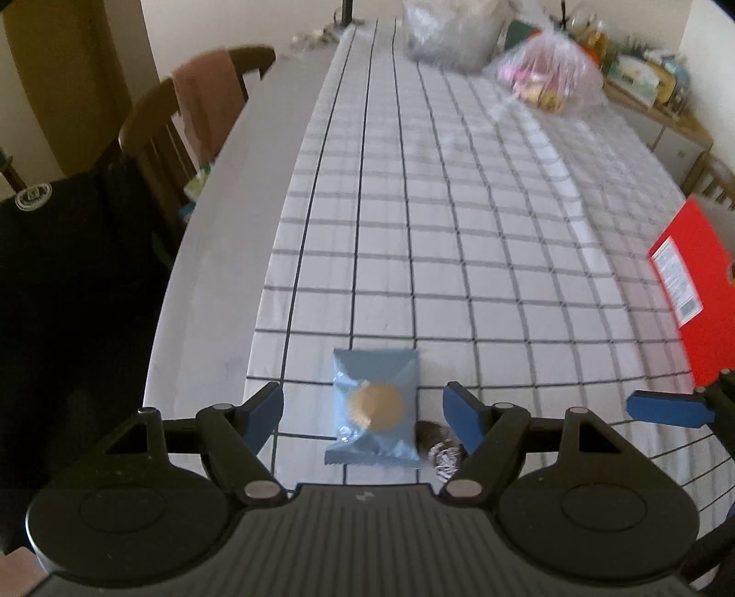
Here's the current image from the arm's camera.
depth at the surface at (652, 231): 13.6 in.
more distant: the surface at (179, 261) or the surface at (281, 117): The surface at (281, 117).
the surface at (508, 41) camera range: 18.8 in.
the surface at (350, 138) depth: 15.3 in.
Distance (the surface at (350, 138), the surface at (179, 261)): 9.8 in.
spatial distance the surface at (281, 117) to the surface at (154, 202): 12.3 in.
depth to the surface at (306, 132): 15.4 in.
